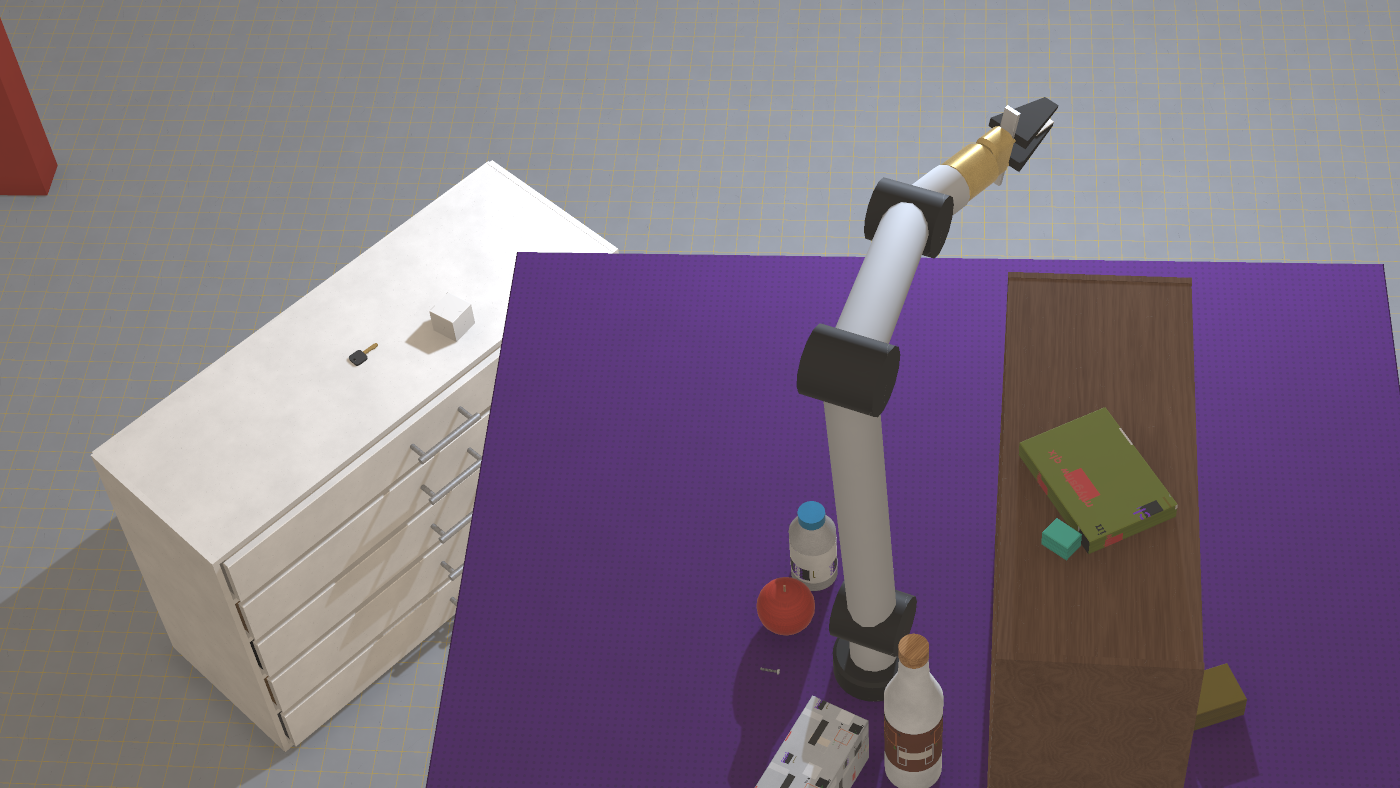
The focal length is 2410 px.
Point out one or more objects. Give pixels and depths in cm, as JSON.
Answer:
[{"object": "box", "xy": [1097, 480], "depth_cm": 216.3}]

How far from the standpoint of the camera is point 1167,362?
226.9 cm

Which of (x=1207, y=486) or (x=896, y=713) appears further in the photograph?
(x=1207, y=486)

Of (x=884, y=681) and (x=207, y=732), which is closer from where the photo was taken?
(x=884, y=681)

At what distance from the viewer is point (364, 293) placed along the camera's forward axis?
3.48m

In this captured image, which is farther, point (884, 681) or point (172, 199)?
point (172, 199)

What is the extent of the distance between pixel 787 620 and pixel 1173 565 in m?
0.59

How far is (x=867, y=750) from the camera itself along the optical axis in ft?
8.30

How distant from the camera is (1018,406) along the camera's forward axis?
224.8 cm

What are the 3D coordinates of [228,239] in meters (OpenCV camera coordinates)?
(-0.832, -0.272, 4.244)

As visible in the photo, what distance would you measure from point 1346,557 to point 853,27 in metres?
2.06

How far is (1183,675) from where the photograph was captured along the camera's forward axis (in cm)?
206.5

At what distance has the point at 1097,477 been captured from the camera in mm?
2165

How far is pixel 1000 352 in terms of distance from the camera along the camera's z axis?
2884 mm

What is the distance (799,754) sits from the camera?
2468 mm

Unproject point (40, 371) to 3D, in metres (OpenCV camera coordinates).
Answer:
(-1.118, -0.038, 4.078)

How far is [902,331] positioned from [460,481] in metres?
0.81

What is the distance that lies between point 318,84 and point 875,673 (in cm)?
228.4
